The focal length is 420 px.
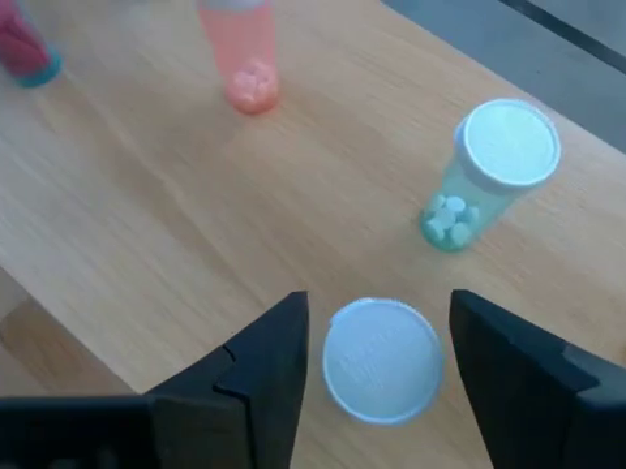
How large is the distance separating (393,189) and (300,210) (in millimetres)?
39

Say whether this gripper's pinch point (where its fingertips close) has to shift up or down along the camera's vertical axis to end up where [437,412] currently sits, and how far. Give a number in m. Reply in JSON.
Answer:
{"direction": "down", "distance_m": 0.042}

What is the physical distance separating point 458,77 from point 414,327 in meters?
0.147

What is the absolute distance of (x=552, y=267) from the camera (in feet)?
0.528

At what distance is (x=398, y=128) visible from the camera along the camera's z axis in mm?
185

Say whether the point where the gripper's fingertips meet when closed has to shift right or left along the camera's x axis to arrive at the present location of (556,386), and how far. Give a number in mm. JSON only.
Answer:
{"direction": "right", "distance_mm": 17}

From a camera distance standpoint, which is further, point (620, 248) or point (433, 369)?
point (620, 248)

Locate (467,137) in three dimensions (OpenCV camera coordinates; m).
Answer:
(0.040, -0.025, 0.107)

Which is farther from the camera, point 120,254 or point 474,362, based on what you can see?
point 120,254

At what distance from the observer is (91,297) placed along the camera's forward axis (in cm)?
15.9

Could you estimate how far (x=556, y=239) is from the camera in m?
0.165

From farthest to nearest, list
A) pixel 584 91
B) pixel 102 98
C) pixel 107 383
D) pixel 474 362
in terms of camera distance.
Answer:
pixel 584 91 > pixel 107 383 > pixel 102 98 > pixel 474 362

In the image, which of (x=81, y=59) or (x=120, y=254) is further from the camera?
(x=81, y=59)

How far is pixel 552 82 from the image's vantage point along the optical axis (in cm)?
143.4

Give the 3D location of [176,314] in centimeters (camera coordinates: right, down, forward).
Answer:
(-4.9, 2.9, 15.6)

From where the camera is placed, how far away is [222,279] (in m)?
0.160

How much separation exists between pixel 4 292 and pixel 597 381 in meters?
0.361

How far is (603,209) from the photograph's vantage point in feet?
0.552

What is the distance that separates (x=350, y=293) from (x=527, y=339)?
88 mm

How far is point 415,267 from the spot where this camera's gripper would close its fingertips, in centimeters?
5.9

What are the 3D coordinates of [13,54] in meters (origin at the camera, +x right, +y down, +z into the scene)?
(-0.117, -0.071, 0.175)

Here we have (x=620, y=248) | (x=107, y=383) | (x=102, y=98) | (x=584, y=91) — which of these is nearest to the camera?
(x=620, y=248)

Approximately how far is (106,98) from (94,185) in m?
0.044

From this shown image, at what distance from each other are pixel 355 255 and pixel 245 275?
4.2 centimetres

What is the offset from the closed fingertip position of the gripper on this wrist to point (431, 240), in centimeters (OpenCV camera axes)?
(2.7, -1.6, 5.5)

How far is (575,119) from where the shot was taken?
1383mm

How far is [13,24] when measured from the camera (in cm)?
16.5
